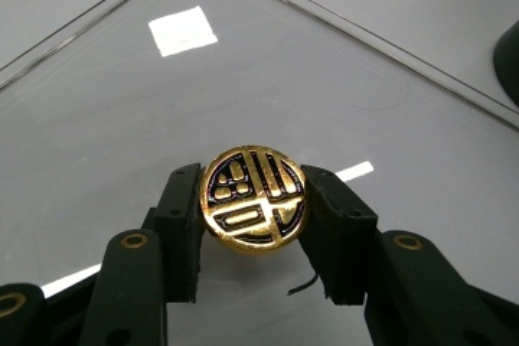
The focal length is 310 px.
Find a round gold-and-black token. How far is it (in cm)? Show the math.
Position in the image: (253, 199)
Edges: (199, 198), (306, 198)
Span in pixels = 306 - 199 = 107 px
Actual span: about 2.8 cm
Depth = focal length * actual span / span in pixels = 310 * 2.8 / 107 = 8.1 cm
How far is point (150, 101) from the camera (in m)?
0.15
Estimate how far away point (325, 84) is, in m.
0.16
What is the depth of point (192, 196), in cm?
8.0
